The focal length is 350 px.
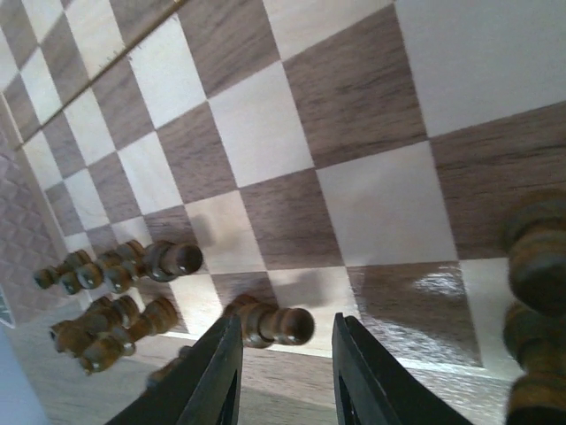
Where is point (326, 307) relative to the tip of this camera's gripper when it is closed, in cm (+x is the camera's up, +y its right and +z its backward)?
(0.4, 1.3, -1.5)

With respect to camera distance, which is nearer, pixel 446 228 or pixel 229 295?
pixel 446 228

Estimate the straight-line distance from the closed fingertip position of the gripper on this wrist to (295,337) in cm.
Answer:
0.7

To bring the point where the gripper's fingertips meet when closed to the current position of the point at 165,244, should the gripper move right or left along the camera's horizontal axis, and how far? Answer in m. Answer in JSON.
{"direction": "left", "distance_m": 0.047}

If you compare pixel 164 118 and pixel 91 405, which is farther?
pixel 91 405

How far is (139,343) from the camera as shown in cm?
19.8

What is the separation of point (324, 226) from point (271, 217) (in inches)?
0.73

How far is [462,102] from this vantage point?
0.071m

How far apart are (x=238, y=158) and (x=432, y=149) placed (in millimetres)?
59

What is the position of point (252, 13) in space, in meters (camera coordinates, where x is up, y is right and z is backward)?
(0.053, -0.008, -0.092)

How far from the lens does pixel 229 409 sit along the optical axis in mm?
82

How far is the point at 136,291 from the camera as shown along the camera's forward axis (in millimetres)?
179

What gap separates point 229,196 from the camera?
119 mm

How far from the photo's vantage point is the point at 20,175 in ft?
0.789

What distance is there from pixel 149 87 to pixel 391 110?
88 millimetres

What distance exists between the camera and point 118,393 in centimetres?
31.2

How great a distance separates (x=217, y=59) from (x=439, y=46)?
62mm

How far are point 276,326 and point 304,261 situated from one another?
0.021 m

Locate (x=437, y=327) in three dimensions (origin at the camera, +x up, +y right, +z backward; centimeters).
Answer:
(-3.0, 4.1, -9.0)

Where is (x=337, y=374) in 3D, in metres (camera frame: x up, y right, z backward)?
(-0.043, 0.015, -0.091)

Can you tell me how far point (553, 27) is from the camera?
0.197ft

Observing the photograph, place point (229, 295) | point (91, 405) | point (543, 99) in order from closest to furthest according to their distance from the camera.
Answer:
point (543, 99) < point (229, 295) < point (91, 405)

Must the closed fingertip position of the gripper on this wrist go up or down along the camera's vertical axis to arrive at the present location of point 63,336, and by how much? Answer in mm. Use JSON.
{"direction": "down", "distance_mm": 23}

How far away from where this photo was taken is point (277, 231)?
4.38 inches

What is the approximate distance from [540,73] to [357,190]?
0.044 m

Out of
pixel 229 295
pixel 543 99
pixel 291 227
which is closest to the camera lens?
pixel 543 99
